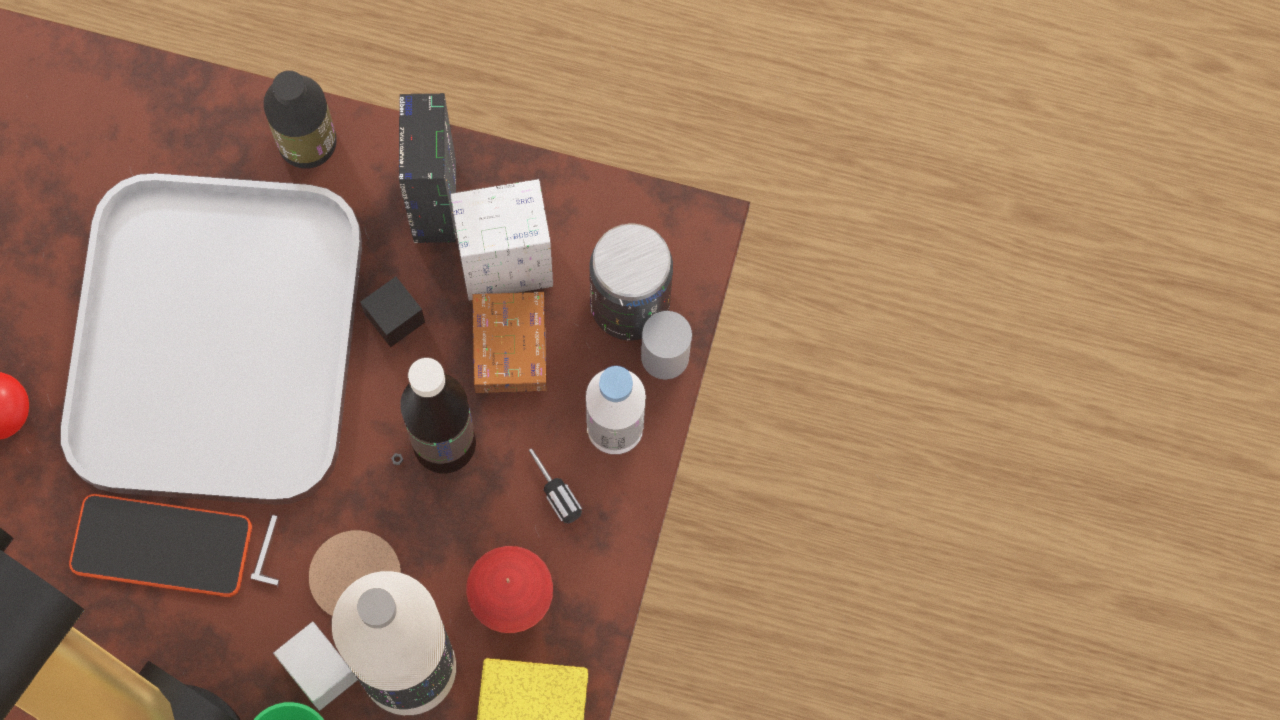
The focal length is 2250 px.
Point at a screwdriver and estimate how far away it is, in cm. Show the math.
Pixel: (559, 496)
Edges: (530, 449), (574, 519)
Size in pixels = sqrt((574 - 530)**2 + (519 - 449)**2) = 83 px
True size ~ 8.1 cm
Depth = focal length * true size / size in pixels = 2250 * 8.1 / 83 = 219.6 cm
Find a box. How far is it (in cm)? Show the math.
Pixel: (503, 238)
Edges: (459, 247), (547, 232)
Size in pixels = sqrt((547 - 459)**2 + (247 - 232)**2) = 89 px
True size ~ 8.1 cm
Depth = focal length * true size / size in pixels = 2250 * 8.1 / 89 = 204.8 cm
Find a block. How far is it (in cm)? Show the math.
Pixel: (315, 666)
Edges: (293, 638), (338, 694)
Size in pixels = sqrt((338 - 293)**2 + (694 - 638)**2) = 72 px
True size ~ 6.5 cm
Depth = focal length * true size / size in pixels = 2250 * 6.5 / 72 = 203.1 cm
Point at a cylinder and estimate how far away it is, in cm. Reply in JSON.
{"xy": [666, 344], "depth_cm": 209.4}
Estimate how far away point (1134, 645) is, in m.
2.917
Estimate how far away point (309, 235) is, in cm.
219.1
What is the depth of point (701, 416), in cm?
299.6
